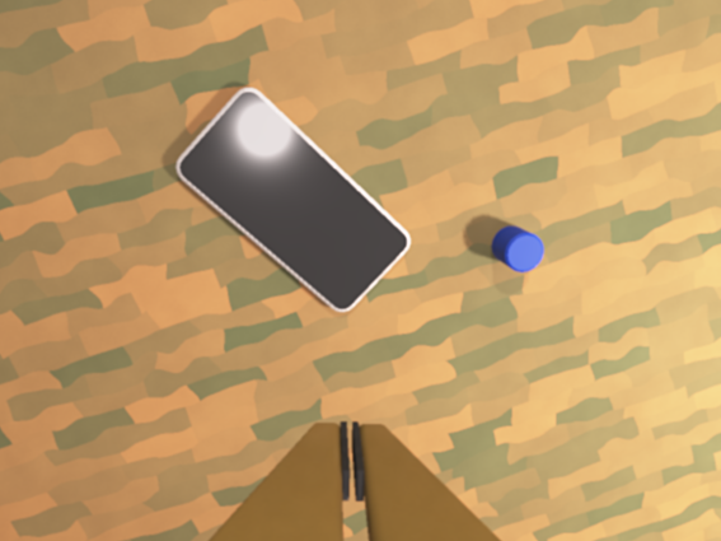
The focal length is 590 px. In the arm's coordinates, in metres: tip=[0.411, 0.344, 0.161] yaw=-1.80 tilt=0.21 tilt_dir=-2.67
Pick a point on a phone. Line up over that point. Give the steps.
Phone: pixel (293, 200)
Spot straight below the gripper: (282, 207)
Error right in the image ≈ 0.006 m
Error up in the image ≈ 0.005 m
Image right, in the arm's axes = (cos(yaw), sin(yaw)) = (cos(-1.80), sin(-1.80)) = (-0.227, -0.974)
Image up, in the arm's axes = (-sin(yaw), cos(yaw)) = (0.974, -0.227)
Move = error right · image right + error up · image up = 0.006 · (-0.227, -0.974) + 0.005 · (0.974, -0.227) = (0.004, -0.007) m
New position = tip + move = (0.411, 0.344) + (0.004, -0.007) = (0.415, 0.337) m
Distance to move = √(0.004² + (-0.007)²) = 0.008 m
Lined up before the move (within 0.02 m)? 0.008 < 0.02, so yes
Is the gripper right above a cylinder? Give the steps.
Cylinder: pixel (518, 248)
Spot straight below the gripper: (282, 207)
Error right in the image ≈ 0.145 m
Error up in the image ≈ -0.022 m
Image right, in the arm's axes = (cos(yaw), sin(yaw)) = (cos(-1.80), sin(-1.80)) = (-0.227, -0.974)
Image up, in the arm's axes = (-sin(yaw), cos(yaw)) = (0.974, -0.227)
Move = error right · image right + error up · image up = 0.145 · (-0.227, -0.974) + (-0.022) · (0.974, -0.227) = (-0.054, -0.136) m
New position = tip + move = (0.411, 0.344) + (-0.054, -0.136) = (0.357, 0.208) m
Distance to move = √((-0.054)² + (-0.136)²) = 0.146 m
Lined up (within 0.02 m)? 0.146 ≥ 0.02, so no
